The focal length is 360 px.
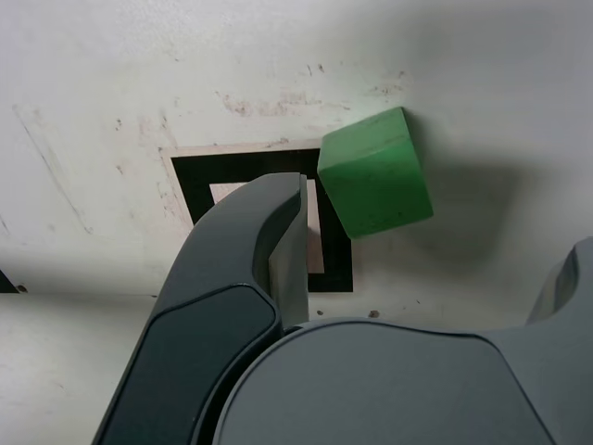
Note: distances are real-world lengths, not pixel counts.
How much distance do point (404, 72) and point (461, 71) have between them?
2.4 centimetres

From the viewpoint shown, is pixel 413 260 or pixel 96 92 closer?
pixel 96 92

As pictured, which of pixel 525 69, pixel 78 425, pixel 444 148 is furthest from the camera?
pixel 78 425

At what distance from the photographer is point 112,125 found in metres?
0.19

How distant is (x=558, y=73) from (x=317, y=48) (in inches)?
4.06

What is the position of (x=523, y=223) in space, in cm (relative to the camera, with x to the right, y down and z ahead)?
(12.7, 0.0, 19.8)

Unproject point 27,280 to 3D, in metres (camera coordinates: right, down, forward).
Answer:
(-0.211, 0.045, 0.284)

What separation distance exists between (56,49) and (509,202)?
24.2 centimetres

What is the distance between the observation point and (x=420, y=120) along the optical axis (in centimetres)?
17.2

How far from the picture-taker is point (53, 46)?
0.17m

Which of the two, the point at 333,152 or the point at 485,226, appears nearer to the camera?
the point at 333,152

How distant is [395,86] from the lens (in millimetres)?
164

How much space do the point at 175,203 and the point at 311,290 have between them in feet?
0.35

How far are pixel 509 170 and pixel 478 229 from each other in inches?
1.51

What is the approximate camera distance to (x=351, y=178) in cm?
15.4

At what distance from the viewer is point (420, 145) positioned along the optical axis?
0.588ft

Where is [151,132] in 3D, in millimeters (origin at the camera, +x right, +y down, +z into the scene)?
(-76, -49, 193)

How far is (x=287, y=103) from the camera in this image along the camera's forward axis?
175 millimetres

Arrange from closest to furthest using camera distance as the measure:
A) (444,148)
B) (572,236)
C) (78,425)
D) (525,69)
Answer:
(525,69) → (444,148) → (572,236) → (78,425)

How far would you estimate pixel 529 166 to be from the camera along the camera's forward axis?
0.585 ft

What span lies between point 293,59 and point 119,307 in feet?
0.78

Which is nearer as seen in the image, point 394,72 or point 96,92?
point 394,72

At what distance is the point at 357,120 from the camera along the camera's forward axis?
17.6 cm
